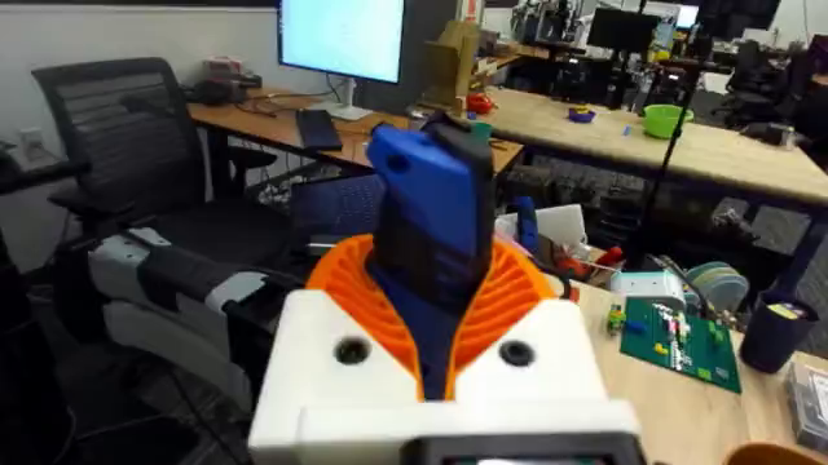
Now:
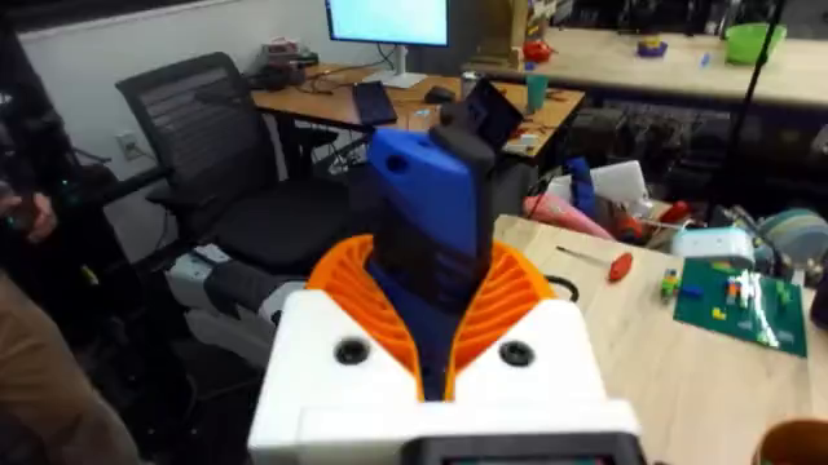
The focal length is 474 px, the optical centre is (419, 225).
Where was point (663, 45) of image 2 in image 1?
[591, 113]
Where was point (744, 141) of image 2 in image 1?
[657, 206]
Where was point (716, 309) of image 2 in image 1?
[658, 344]
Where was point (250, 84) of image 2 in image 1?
[186, 96]
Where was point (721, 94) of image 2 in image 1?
[641, 161]
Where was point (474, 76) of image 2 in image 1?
[422, 116]
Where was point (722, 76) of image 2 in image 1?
[641, 146]
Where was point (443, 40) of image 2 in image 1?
[394, 79]
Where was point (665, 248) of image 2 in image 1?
[606, 287]
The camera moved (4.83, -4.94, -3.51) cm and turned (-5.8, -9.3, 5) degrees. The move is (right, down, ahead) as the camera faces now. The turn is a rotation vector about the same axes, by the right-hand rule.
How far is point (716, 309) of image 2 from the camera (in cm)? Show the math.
In image 1: (658, 344)
Lens distortion: small
Without the rotation = (658, 344) rotated by (5.8, 9.3, -5) degrees = (767, 277)
Disparity in x = 767 - 716 = 51 px
Pixels from centre = 767 - 419 = 348 px
Depth = (focal length × move right - pixels from centre × move ahead) / disparity = (474 × 4.83 - 348 × (-3.51)) / 51 = (2289.42 - (-1221.48)) / 51 = 3510.9 / 51 = 68.8 cm
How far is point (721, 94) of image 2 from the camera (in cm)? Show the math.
In image 1: (641, 161)
Lens distortion: small
Without the rotation = (641, 161) rotated by (5.8, 9.3, -5) degrees = (740, 77)
Disparity in x = 740 - 721 = 19 px
Pixels from centre = 740 - 419 = 321 px
Depth = (focal length × move right - pixels from centre × move ahead) / disparity = (474 × 4.83 - 321 × (-3.51)) / 19 = (2289.42 - (-1126.71)) / 19 = 3416.13 / 19 = 179.8 cm
